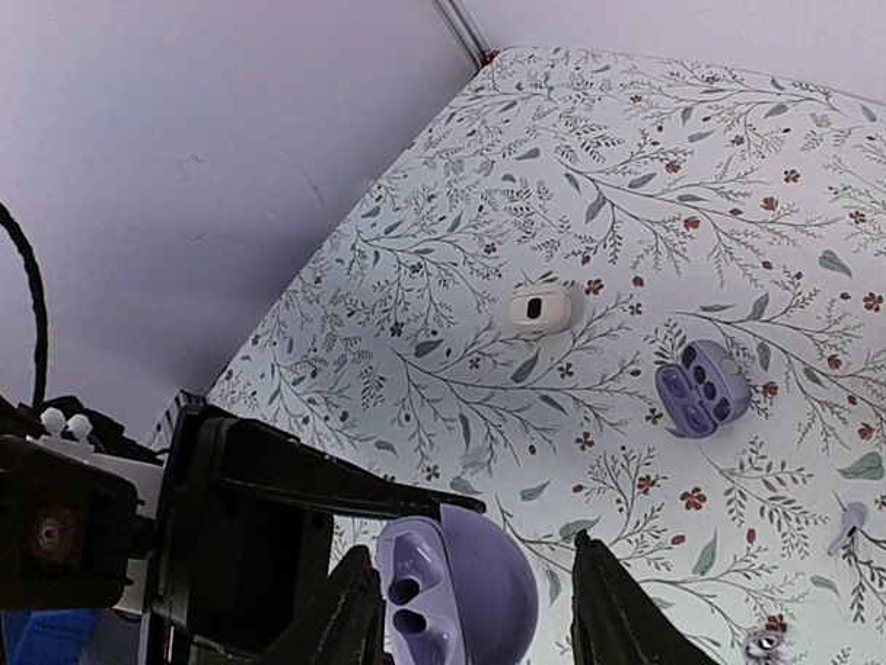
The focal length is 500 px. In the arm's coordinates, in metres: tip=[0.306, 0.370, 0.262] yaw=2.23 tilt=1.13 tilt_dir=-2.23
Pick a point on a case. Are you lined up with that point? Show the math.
Case: pixel (455, 591)
Going straight down, the gripper lands at: (516, 573)
Gap right in the image ~ -0.012 m
Gap up in the image ~ -0.004 m
Image right, in the arm's axes = (cos(yaw), sin(yaw)) = (cos(2.23), sin(2.23)) = (-0.612, 0.790)
Image up, in the arm's axes = (-sin(yaw), cos(yaw)) = (-0.790, -0.612)
Move = gap right * image right + gap up * image up = -0.012 * (-0.612, 0.790) + (-0.004) * (-0.790, -0.612) = (0.011, -0.007) m
New position = tip + move = (0.306, 0.370) + (0.011, -0.007) = (0.317, 0.363) m
Distance to move = sqrt(0.011**2 + (-0.007)**2) = 0.013 m
Lined up (within 0.02 m)? 0.013 < 0.02, so yes
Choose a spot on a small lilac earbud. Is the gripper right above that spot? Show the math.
Small lilac earbud: pixel (848, 522)
Going straight down, the gripper lands at: (516, 573)
Gap right in the image ~ 0.131 m
Gap up in the image ~ 0.011 m
Image right, in the arm's axes = (cos(yaw), sin(yaw)) = (cos(2.23), sin(2.23)) = (-0.612, 0.790)
Image up, in the arm's axes = (-sin(yaw), cos(yaw)) = (-0.790, -0.612)
Move = gap right * image right + gap up * image up = 0.131 * (-0.612, 0.790) + 0.011 * (-0.790, -0.612) = (-0.089, 0.097) m
New position = tip + move = (0.306, 0.370) + (-0.089, 0.097) = (0.217, 0.467) m
Distance to move = sqrt((-0.089)**2 + 0.097**2) = 0.132 m
Lined up (within 0.02 m)? 0.132 >= 0.02, so no
